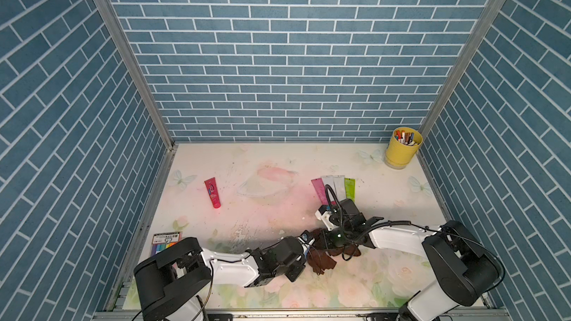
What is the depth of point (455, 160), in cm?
101.2
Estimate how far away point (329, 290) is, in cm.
82.4
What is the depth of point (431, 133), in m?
1.175
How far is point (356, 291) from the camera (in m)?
0.823
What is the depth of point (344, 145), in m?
1.255
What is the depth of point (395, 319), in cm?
76.3
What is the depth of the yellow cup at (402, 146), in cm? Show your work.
Opposite edges: (389, 141), (416, 151)
Actual size ≈ 11.4 cm
Size in the image = √((416 - 389)² + (151 - 141)²) = 29 px
Focal length ≈ 260 px
Distance = focal length · actual size / size in the image = 260 · 11.4 / 29 = 102.2 cm
